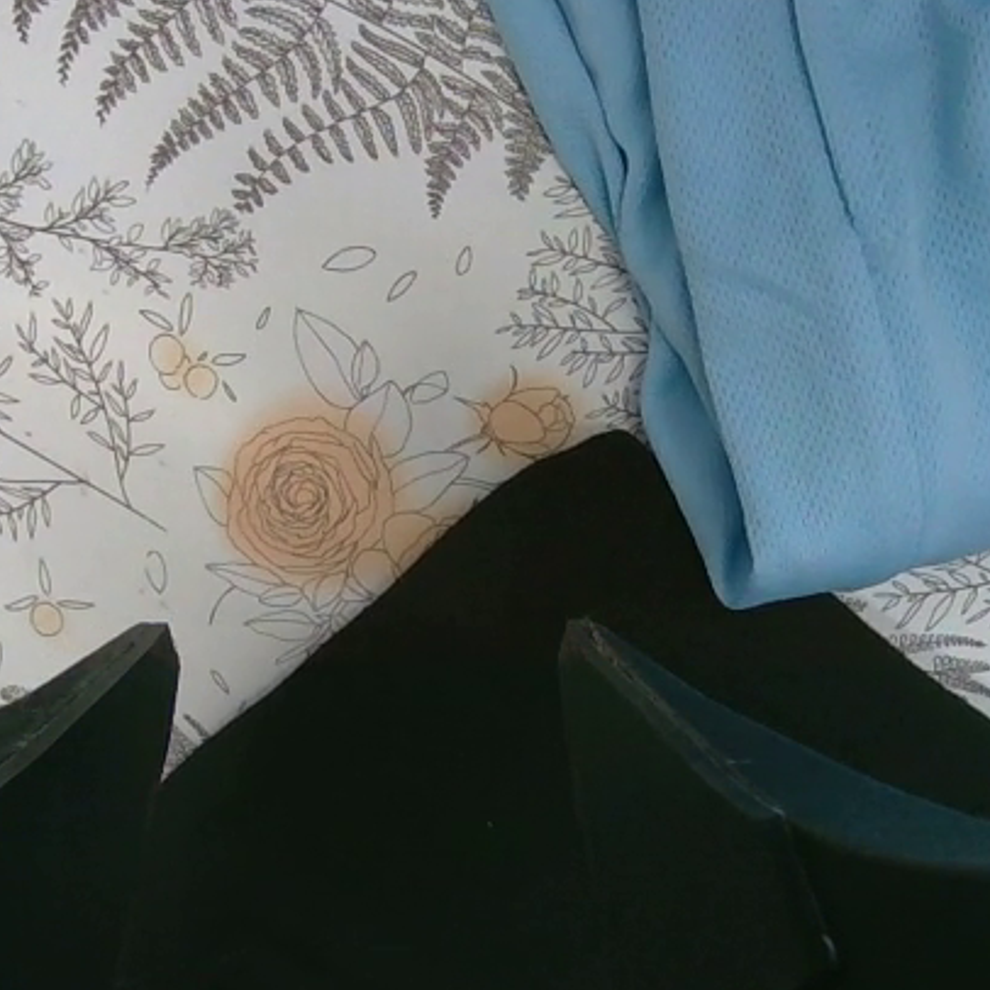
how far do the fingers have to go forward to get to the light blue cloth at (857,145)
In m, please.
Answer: 0.080 m.
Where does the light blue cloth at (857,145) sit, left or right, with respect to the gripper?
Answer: Right.
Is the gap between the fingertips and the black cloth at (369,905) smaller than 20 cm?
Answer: Yep.
